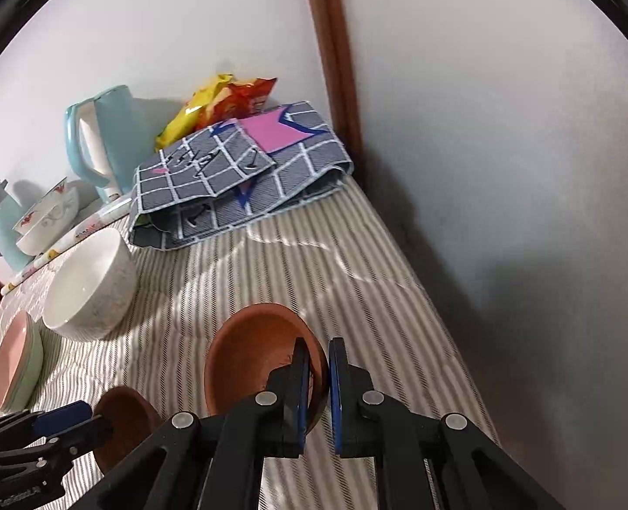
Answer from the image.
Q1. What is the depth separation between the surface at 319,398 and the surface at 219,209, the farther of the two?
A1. 18.4 cm

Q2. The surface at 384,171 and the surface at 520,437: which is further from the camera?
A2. the surface at 384,171

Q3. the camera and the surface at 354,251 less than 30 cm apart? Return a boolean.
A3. true

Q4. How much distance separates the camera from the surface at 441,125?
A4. 26.4 cm

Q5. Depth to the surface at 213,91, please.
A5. 34.6 cm

